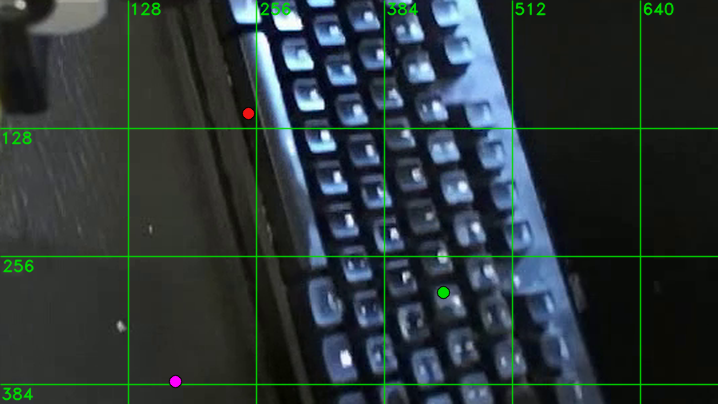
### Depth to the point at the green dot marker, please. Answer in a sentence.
I'd say 0.432 m.

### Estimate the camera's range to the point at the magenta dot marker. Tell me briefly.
Depth: 0.395 m.

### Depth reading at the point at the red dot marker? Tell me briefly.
Approximately 0.416 m.

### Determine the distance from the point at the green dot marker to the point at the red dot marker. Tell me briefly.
Around 0.111 m.

